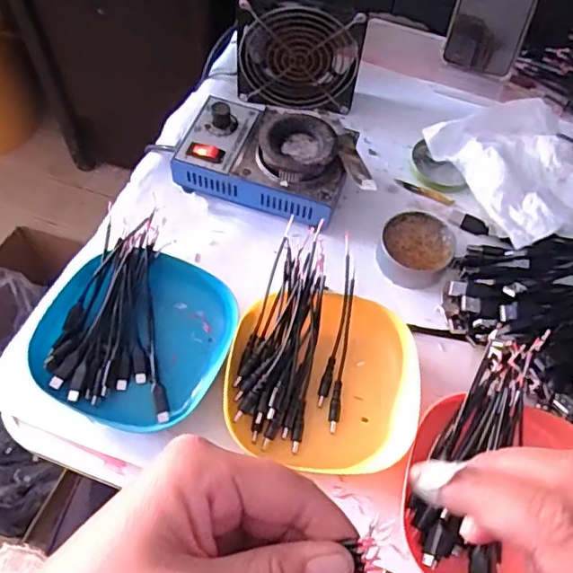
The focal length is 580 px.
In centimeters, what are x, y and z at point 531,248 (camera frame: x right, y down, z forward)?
(21.2, -3.3, 50.3)

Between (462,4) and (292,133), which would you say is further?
(462,4)

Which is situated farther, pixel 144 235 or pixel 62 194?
pixel 62 194

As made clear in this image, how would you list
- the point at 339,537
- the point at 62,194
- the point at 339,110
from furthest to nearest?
the point at 62,194 → the point at 339,110 → the point at 339,537

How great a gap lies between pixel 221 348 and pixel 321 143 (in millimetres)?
199

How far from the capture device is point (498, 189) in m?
0.528

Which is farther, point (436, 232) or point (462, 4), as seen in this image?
point (462, 4)

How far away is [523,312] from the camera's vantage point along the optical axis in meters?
0.456

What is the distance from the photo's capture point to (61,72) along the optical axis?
1049 millimetres

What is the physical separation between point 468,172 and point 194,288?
28.0 cm

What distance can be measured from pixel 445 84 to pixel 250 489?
0.561m

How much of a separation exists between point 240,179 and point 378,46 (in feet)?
0.886

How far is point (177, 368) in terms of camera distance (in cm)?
44.9

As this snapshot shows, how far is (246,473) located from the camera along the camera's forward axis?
206mm

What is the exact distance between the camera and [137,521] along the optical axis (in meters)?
0.193

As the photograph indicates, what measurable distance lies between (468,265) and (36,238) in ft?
2.143

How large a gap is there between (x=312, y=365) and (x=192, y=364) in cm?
9.4

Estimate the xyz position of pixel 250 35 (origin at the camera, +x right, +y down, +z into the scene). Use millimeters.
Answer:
(-34, -238, 552)

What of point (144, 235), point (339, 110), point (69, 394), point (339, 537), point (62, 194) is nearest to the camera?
point (339, 537)

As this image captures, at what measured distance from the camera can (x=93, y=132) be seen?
3.827 ft

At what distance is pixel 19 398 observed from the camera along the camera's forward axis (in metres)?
0.432

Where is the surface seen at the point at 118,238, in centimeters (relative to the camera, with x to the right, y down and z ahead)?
(-13.7, -3.9, 47.4)

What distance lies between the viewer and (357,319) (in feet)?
1.507
